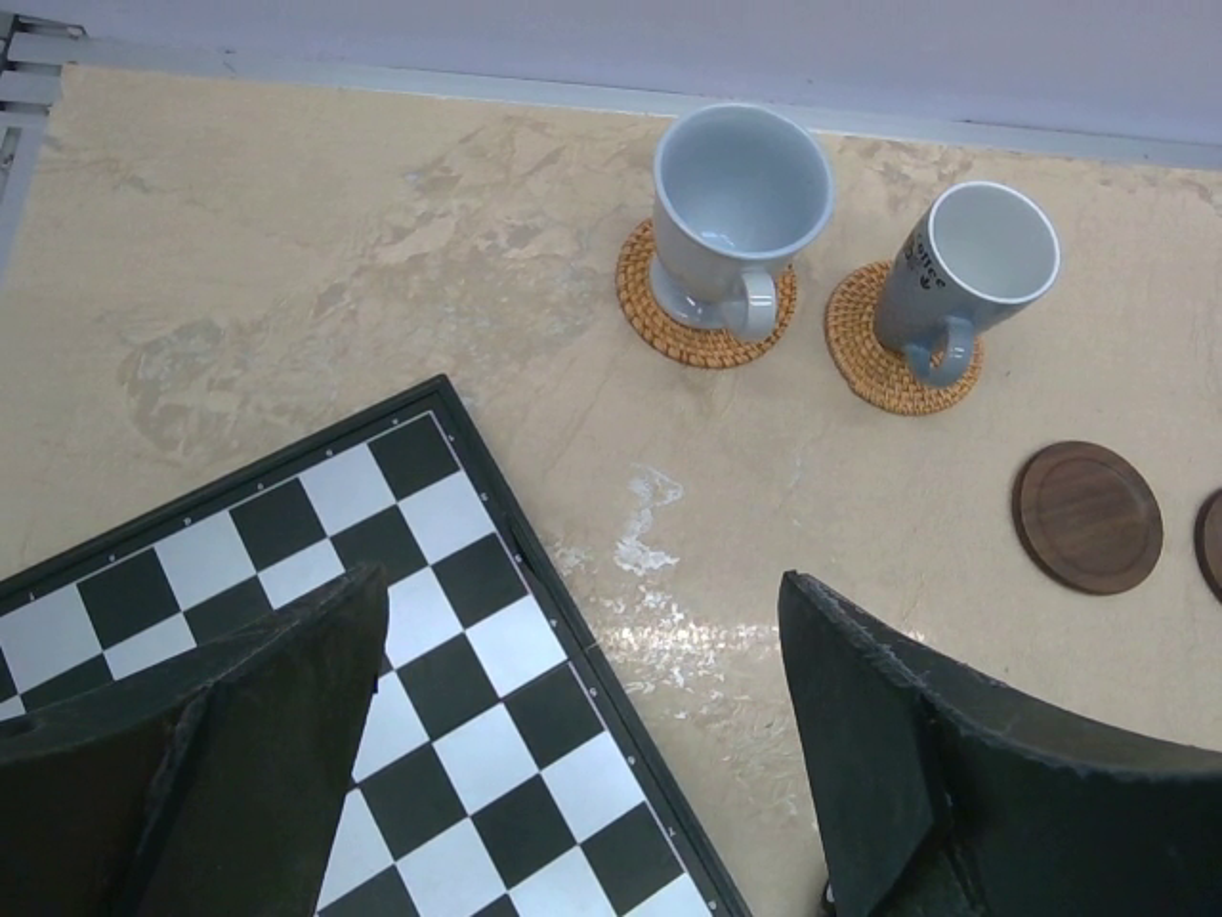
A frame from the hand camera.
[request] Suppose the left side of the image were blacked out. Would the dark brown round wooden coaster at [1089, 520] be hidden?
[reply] No.
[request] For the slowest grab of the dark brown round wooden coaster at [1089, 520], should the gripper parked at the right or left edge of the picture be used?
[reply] Left.
